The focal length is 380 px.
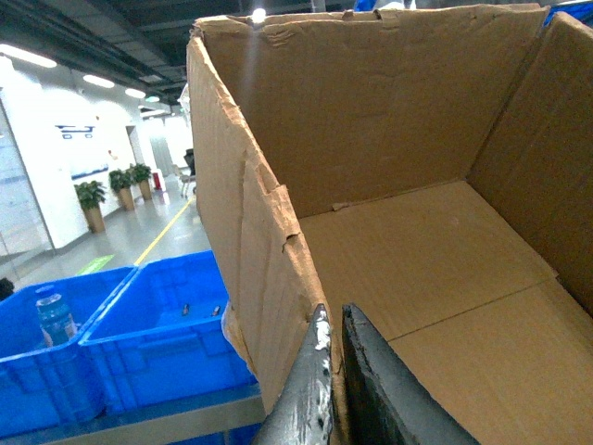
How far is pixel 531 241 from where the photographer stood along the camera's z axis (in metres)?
0.369

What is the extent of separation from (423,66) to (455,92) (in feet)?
0.162

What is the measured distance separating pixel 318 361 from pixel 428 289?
0.909 ft

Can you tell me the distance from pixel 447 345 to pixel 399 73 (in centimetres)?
21.9

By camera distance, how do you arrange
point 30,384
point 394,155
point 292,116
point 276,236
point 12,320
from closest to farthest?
1. point 276,236
2. point 292,116
3. point 394,155
4. point 30,384
5. point 12,320

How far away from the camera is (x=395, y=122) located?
33.1cm

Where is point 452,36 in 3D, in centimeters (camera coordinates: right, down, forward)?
(11.1, -14.9, 28.3)

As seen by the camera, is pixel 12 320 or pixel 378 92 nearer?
pixel 378 92

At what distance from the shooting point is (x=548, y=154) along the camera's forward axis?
1.099ft

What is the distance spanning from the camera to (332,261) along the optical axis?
34.3 centimetres

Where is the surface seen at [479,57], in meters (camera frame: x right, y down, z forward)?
(0.142, -0.143, 0.305)

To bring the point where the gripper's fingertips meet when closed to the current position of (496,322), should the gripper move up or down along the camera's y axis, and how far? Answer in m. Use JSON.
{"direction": "down", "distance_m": 0.054}

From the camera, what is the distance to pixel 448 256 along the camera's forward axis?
358 millimetres

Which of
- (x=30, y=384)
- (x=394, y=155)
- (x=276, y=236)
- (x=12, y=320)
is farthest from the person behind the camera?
(x=12, y=320)

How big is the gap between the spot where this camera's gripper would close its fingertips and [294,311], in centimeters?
1.3

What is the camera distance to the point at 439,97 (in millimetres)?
324

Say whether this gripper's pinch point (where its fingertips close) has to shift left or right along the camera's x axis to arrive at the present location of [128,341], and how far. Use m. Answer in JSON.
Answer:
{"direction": "left", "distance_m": 0.317}

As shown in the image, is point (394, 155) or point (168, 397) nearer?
point (394, 155)

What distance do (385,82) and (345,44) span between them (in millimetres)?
52

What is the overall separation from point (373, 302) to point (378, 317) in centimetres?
1.4

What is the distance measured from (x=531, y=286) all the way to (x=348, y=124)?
8.72 inches

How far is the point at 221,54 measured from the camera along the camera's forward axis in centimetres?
23.4

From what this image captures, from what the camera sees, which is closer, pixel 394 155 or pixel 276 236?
pixel 276 236

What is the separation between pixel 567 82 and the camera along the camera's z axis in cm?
30.6

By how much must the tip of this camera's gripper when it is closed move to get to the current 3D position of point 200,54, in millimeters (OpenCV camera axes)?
(-64, -115, 93)

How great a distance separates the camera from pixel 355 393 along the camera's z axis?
8.7 cm

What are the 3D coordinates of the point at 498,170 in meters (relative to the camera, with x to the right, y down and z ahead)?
(0.202, -0.064, 0.390)
